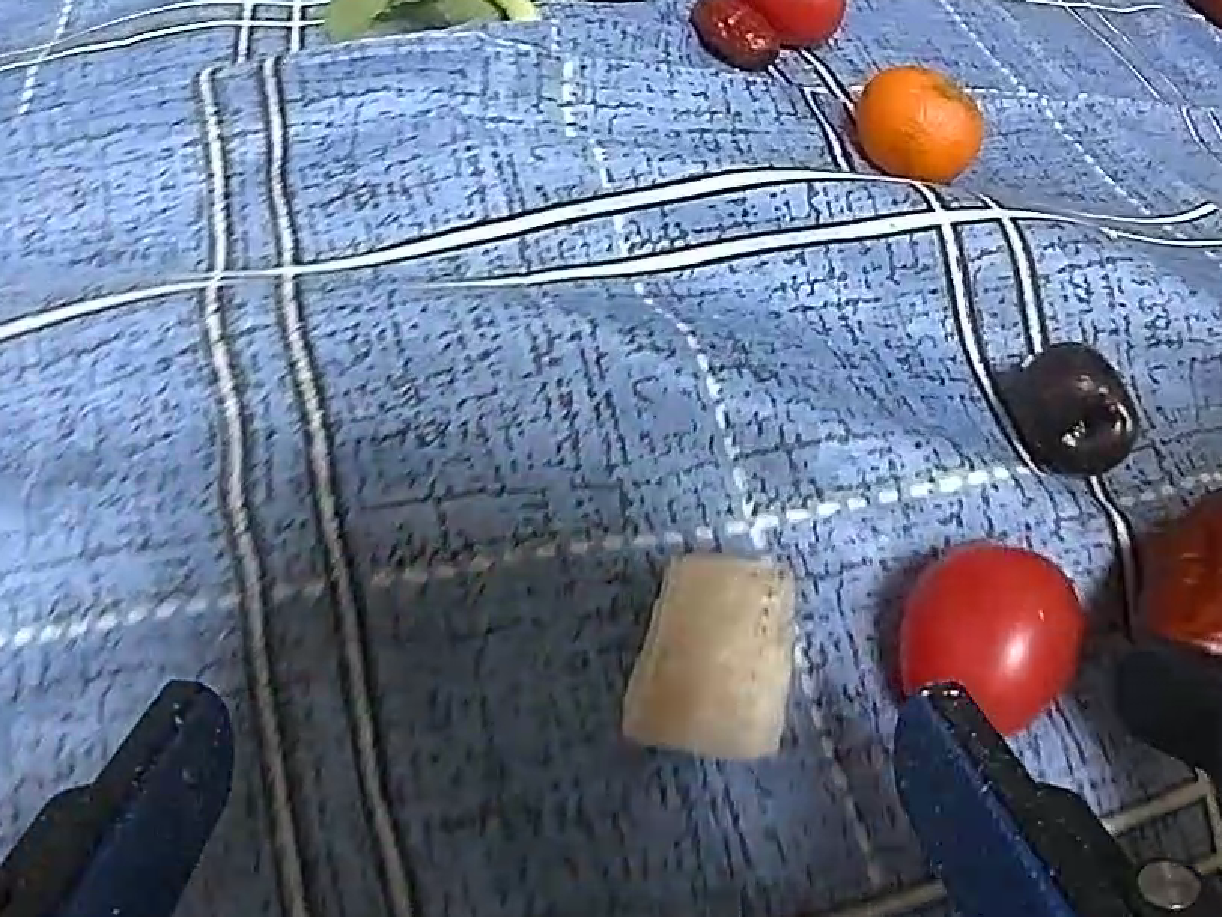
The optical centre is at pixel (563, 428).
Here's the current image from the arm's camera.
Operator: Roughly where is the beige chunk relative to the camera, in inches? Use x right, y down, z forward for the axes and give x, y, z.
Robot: (0.8, 1.2, 4.7)
